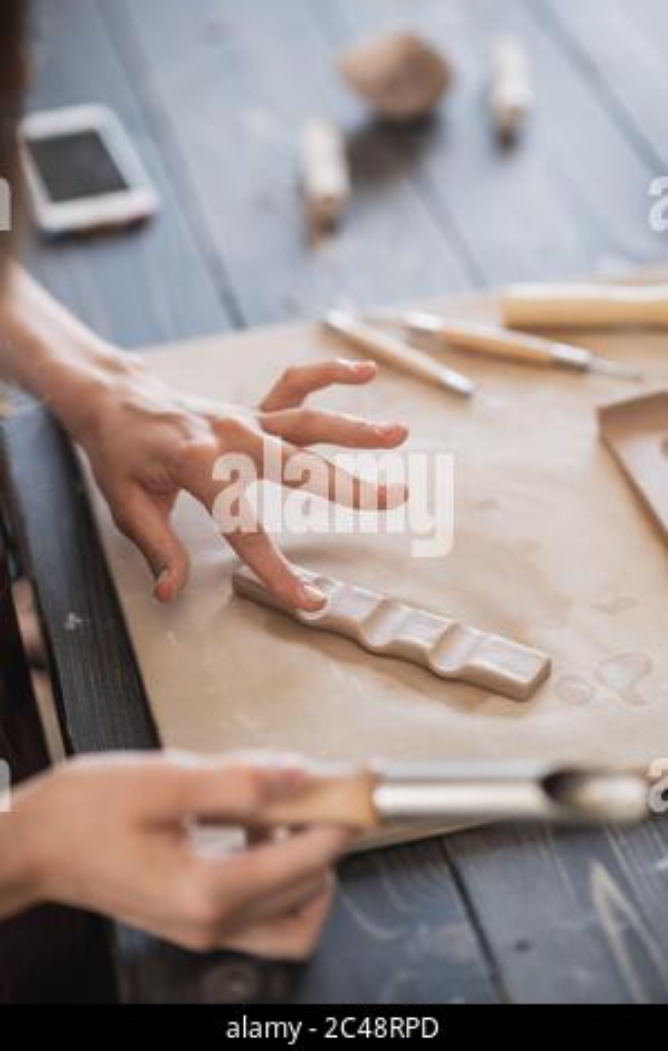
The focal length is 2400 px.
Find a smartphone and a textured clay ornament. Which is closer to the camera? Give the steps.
Smartphone: at (83, 171), depth ≈ 146.2 cm
Textured clay ornament: at (414, 636), depth ≈ 108.0 cm
Depths: 108.0 < 146.2
Closer: textured clay ornament
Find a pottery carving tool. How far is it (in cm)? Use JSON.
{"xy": [463, 794], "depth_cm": 92.8}
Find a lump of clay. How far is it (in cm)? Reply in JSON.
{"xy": [398, 74], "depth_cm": 151.1}
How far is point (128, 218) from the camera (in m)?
1.431
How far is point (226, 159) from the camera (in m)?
1.490
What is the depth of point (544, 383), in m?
1.239
